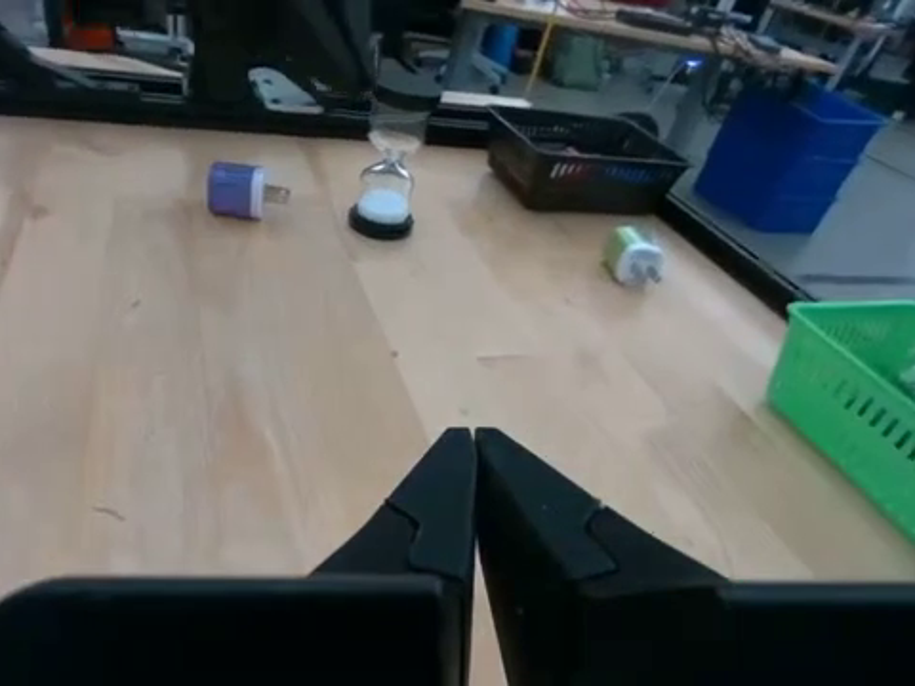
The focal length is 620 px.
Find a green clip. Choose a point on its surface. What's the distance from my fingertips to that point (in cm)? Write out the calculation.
Where the fingertips would meet: pixel (471, 452), depth: about 10.9 cm
Green clip: pixel (633, 256), depth: about 42.1 cm
Forward = object depth - fingertip depth = 42.1 - 10.9 = 31.2 cm
Right of the fingertips: about 14.2 cm
Down from the fingertips: about -8.1 cm
Distance = sqrt(forward^2 + right^2 + down^2) = sqrt(31.2^2 + 14.2^2 + (-8.1)^2) = 35.2 cm
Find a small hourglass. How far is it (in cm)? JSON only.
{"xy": [382, 191], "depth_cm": 41.5}
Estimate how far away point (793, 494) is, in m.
0.296
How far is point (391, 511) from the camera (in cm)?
7.3
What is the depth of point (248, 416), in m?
0.270
